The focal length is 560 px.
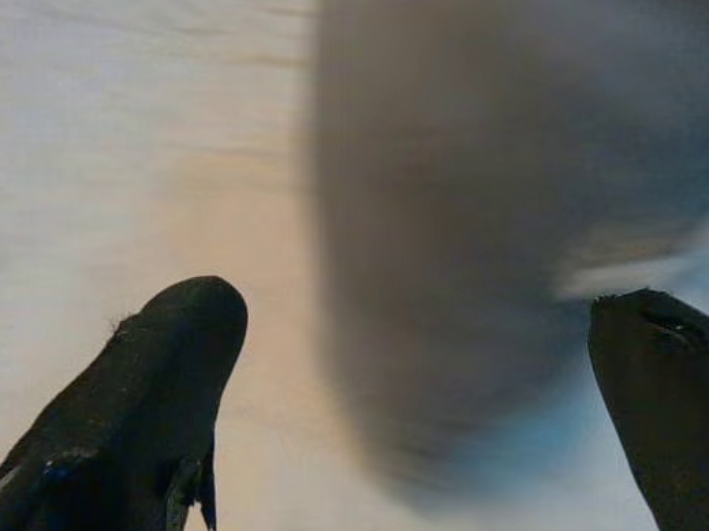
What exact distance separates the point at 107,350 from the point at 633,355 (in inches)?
3.07

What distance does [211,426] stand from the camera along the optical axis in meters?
0.089

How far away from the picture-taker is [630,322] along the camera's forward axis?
0.088 m

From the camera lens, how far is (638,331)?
8.5 cm

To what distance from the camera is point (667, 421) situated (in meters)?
0.078

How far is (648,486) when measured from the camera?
0.273ft

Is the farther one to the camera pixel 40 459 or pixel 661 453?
pixel 661 453

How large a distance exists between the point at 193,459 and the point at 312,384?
0.250 meters

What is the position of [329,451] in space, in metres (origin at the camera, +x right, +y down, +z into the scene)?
(-0.013, 0.101, 0.304)

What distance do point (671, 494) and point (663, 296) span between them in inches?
1.26

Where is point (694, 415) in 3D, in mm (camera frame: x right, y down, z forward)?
(45, 20, 72)

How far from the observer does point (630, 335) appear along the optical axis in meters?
0.088

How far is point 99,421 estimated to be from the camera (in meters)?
0.061

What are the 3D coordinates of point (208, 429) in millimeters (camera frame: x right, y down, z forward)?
(-23, 25, 87)

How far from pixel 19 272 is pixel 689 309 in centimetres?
43.5

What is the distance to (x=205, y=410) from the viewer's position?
0.277 feet

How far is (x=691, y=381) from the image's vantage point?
0.072m

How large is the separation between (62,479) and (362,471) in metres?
0.258

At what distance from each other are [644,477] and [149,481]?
0.235 feet
